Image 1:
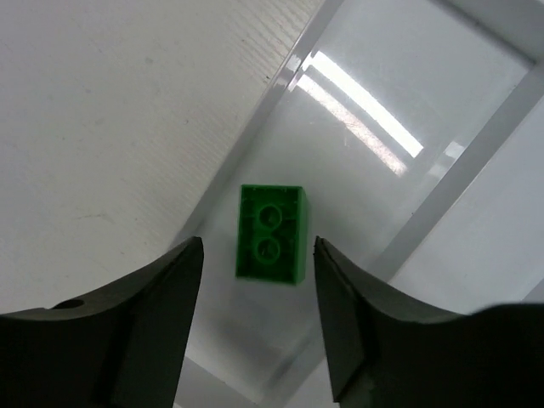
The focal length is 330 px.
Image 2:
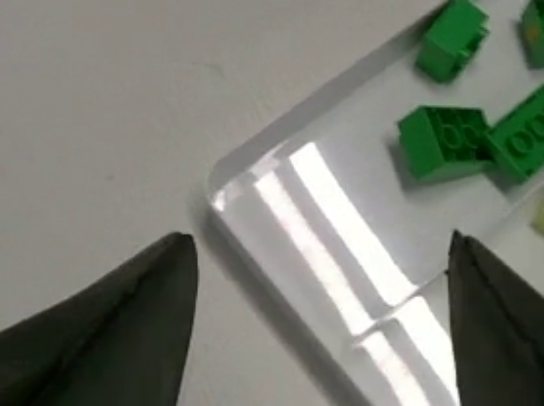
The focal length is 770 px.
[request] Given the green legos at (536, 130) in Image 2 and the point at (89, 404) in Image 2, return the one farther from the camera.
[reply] green legos at (536, 130) in Image 2
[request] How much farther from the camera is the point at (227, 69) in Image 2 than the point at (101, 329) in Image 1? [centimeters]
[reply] 34.6
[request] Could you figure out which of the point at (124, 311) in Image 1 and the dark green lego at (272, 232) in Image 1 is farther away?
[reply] dark green lego at (272, 232) in Image 1
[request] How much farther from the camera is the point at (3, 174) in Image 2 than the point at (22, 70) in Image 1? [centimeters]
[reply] 18.6
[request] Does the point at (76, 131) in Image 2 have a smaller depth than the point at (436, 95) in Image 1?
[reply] No
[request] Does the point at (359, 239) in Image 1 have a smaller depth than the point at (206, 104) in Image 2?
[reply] Yes
